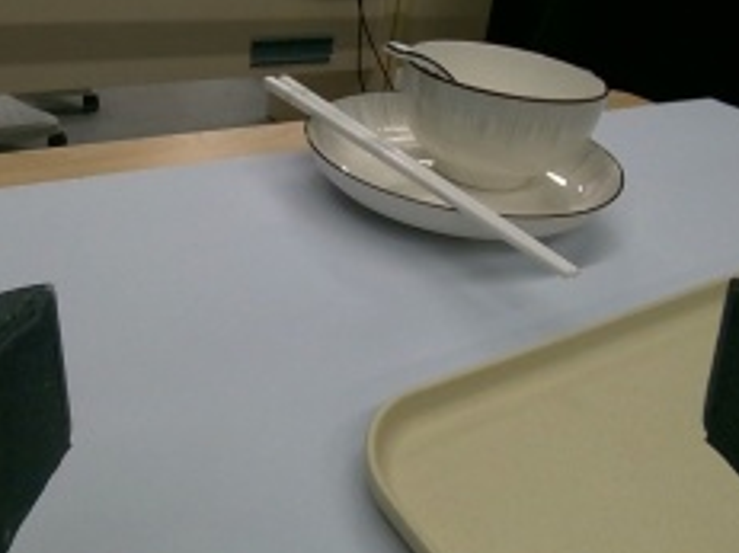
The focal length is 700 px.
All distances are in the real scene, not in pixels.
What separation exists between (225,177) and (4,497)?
33.6 cm

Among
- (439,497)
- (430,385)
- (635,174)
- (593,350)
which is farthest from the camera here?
(635,174)

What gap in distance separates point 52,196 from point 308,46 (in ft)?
4.164

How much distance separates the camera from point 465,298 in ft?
1.041

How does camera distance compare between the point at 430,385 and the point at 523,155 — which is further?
the point at 523,155

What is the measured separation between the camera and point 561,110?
35.5 cm

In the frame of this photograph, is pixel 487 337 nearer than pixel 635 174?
Yes

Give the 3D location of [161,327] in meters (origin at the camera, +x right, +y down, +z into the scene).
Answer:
(-0.083, 0.020, 0.270)

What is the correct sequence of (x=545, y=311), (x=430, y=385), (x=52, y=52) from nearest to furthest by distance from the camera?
(x=430, y=385) → (x=545, y=311) → (x=52, y=52)

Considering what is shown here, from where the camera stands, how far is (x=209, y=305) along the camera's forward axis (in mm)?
287

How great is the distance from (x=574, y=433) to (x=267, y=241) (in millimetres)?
168

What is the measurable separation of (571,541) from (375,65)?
1550 mm

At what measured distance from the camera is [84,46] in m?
1.239

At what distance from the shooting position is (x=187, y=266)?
309mm

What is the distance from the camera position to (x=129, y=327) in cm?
26.6

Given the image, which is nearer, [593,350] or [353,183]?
[593,350]

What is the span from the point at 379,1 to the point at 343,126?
131.8 centimetres

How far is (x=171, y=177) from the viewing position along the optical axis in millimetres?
387

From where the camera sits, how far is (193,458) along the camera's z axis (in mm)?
216

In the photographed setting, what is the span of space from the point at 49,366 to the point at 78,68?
4.384 feet

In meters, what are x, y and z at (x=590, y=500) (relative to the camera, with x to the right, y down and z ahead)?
(0.068, 0.070, 0.223)

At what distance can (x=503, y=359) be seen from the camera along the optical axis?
0.261 metres

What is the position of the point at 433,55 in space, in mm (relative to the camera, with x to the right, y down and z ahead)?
(37, -132, 418)
